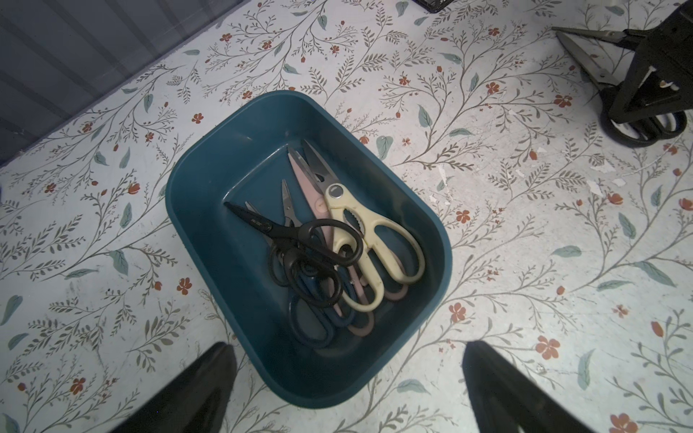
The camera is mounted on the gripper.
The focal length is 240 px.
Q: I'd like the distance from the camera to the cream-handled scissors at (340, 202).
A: 0.247 metres
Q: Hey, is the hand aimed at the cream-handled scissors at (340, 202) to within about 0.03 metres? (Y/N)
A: Y
